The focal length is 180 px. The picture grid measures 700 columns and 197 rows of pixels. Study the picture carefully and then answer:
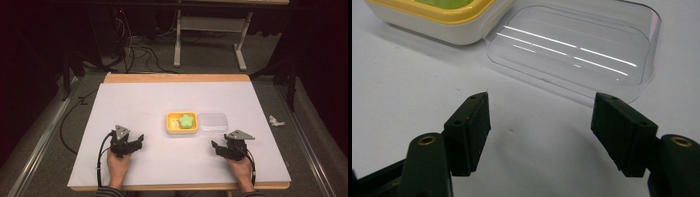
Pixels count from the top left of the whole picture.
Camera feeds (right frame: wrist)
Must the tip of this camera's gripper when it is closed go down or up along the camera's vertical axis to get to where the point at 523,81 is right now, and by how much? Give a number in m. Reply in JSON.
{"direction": "up", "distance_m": 0.019}

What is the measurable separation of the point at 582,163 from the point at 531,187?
3.3cm

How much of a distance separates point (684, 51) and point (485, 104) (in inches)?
6.73

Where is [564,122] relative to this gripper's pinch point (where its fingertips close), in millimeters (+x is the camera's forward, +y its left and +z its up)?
(6, -17, -10)

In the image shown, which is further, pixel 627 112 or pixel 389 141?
pixel 389 141

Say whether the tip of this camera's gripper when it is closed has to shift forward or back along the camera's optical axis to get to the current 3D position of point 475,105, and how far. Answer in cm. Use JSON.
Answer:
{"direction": "back", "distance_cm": 3.1}

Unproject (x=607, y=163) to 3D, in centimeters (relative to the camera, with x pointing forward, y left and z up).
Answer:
(10.3, -4.7, -3.8)

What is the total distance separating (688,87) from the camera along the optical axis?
0.13m

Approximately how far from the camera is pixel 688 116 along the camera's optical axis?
0.385 ft

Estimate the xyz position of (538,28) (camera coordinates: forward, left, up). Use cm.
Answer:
(17.3, -1.2, 6.7)

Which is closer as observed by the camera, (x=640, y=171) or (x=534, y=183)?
(x=640, y=171)

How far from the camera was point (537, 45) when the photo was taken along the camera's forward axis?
160 millimetres

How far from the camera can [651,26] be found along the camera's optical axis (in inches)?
6.63

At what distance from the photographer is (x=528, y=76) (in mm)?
141

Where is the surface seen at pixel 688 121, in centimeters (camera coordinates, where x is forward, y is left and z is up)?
(11.5, -10.6, -1.5)

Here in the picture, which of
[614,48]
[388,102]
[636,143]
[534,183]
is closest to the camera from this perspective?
[636,143]

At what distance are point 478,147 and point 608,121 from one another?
0.198 ft

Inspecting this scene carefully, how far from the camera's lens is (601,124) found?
0.09 m

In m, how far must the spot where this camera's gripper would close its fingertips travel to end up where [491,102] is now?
0.04

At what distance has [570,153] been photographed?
0.351 feet

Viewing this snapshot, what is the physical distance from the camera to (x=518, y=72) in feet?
0.47

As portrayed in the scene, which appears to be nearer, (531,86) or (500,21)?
(531,86)

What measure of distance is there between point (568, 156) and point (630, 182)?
0.04 meters

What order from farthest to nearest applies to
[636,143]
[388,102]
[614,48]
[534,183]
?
[614,48]
[388,102]
[534,183]
[636,143]

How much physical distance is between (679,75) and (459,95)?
6.65 inches

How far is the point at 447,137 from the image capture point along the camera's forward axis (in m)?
0.07

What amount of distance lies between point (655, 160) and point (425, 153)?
0.263 feet
